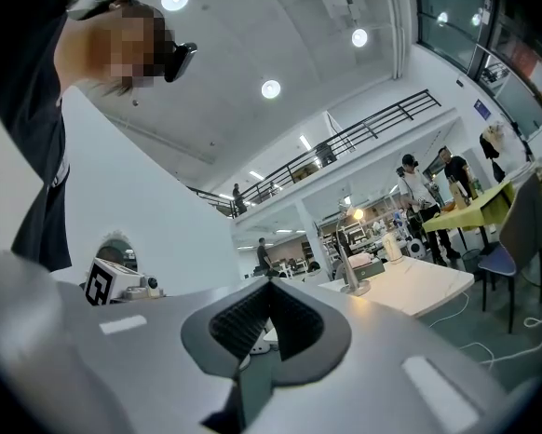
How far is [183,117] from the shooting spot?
3764 mm

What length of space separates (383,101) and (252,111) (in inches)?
167.77

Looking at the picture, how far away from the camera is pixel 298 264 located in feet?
24.179

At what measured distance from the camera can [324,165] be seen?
371.6 centimetres

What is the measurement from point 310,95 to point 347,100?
1240 millimetres

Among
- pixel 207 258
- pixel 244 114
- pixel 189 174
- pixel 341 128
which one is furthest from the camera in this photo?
pixel 189 174

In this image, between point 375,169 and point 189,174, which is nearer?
point 375,169

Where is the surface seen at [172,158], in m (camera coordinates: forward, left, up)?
(5.008, 4.170, 2.411)

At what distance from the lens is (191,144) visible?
15.656ft

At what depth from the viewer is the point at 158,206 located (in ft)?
5.135

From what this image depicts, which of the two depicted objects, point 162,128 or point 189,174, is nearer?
point 162,128

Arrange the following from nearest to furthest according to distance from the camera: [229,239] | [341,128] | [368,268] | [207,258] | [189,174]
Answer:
[368,268]
[207,258]
[229,239]
[341,128]
[189,174]

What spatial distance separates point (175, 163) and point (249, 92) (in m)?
4.203

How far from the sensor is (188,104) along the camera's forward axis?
3.433 m

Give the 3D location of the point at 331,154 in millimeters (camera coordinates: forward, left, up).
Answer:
(3542, -1680, 1752)

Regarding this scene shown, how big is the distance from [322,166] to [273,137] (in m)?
2.106

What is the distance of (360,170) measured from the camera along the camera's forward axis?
2997 mm

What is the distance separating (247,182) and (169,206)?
18.938 ft

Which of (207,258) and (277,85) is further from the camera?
(277,85)

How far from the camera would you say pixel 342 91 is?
3.271m

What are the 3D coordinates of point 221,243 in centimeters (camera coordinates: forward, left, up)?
(224.4, 81.7, -44.0)

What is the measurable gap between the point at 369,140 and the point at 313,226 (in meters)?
2.767

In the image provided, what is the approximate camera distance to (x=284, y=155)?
617.0cm
